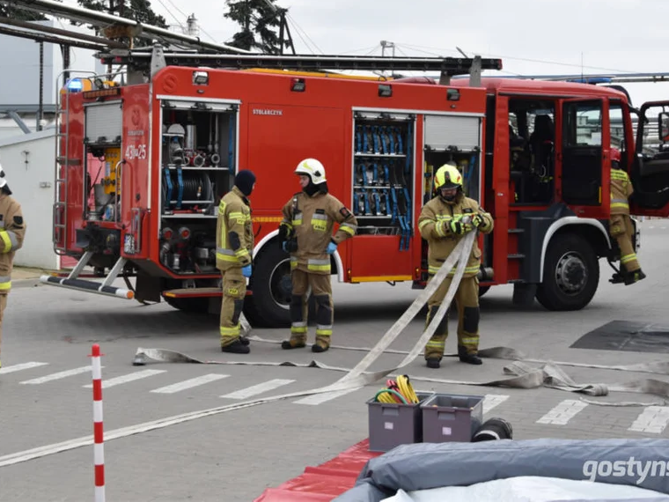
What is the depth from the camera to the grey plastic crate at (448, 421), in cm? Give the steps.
Edges: (421, 418), (482, 418)
Physical span across the line of sight: about 35.7 cm
Span in the image = 482 - 421 = 61 px
Focal length: about 1040 px
Distance = focal length * physical span / span in the image = 1040 * 35.7 / 61 = 608.7 cm
